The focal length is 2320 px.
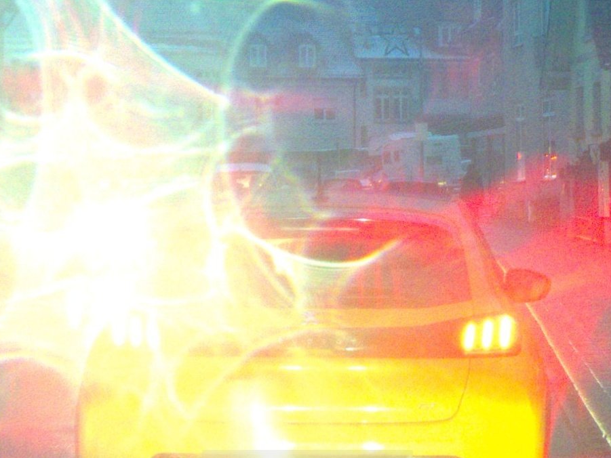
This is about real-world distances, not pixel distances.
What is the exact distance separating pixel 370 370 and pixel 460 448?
0.39m

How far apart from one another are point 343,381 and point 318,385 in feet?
0.28

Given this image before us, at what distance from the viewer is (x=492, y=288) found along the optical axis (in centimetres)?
799

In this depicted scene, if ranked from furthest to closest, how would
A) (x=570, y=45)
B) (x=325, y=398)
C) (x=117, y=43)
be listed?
(x=570, y=45) → (x=117, y=43) → (x=325, y=398)

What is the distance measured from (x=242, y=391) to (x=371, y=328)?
18.8 inches

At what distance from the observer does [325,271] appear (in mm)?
7924

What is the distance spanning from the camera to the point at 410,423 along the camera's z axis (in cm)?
771

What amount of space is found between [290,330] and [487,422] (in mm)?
724

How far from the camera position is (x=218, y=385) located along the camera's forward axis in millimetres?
7727

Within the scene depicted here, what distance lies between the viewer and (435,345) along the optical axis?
25.2 ft

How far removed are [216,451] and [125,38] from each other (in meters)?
41.8

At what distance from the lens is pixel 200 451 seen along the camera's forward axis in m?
7.67

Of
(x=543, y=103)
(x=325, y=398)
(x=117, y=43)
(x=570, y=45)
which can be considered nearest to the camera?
(x=325, y=398)

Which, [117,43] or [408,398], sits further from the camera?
[117,43]

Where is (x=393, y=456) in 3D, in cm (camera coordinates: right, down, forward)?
(29, 75, 764)

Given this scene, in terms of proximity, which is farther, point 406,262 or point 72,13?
point 72,13

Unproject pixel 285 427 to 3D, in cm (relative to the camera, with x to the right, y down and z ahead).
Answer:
(-7, 65, 769)

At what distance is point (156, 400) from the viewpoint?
307 inches

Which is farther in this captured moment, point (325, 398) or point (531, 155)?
point (531, 155)

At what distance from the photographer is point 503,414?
777cm

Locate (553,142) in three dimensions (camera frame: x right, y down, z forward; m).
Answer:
(7.61, -2.63, 70.91)

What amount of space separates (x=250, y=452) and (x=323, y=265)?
27.3 inches

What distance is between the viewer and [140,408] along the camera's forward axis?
25.5 ft
